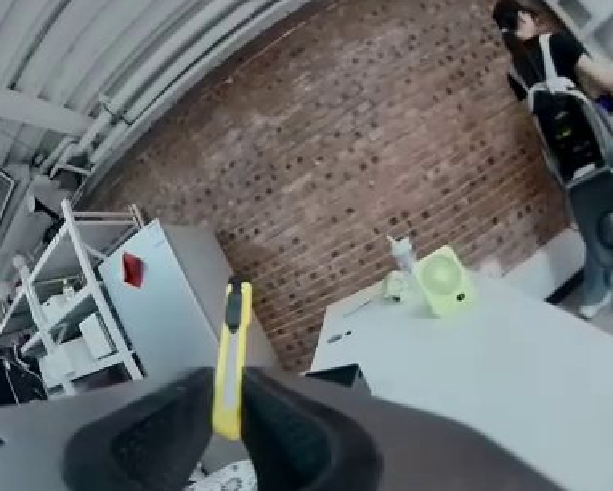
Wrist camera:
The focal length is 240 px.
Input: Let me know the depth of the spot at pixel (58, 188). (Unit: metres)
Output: 1.37 m
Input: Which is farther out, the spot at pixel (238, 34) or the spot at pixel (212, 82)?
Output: the spot at pixel (212, 82)
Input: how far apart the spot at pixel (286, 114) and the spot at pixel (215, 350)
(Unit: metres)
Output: 1.44 m
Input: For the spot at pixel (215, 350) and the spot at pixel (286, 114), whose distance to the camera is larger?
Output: the spot at pixel (286, 114)
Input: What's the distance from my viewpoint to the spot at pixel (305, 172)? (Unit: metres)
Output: 1.50 m
